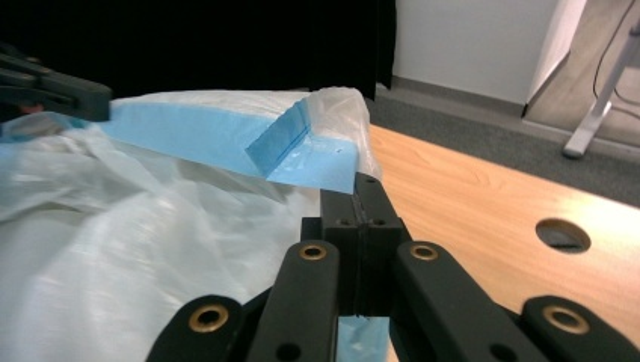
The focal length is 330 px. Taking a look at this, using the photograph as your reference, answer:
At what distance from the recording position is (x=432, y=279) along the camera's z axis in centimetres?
6.4

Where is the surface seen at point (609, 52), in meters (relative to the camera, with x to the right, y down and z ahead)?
(1.787, -0.793, 2.013)

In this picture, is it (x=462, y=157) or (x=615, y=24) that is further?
(x=615, y=24)

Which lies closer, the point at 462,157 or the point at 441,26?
the point at 462,157

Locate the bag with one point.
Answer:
(151, 227)

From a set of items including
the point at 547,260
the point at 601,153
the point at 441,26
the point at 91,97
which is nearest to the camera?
the point at 91,97

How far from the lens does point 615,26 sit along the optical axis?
228.8 cm

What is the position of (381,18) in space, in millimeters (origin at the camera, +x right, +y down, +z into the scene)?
(324, -847, 1712)

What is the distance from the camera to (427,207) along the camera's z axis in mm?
402

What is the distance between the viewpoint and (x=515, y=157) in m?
1.398

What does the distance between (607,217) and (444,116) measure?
1.442m

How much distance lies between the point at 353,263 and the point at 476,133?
1.678 m

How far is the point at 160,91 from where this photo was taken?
1.272m

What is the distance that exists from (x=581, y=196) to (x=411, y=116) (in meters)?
1.422

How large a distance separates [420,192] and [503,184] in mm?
105

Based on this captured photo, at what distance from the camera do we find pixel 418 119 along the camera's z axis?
171.6cm

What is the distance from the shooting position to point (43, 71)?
0.720 feet

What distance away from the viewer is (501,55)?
5.031 ft
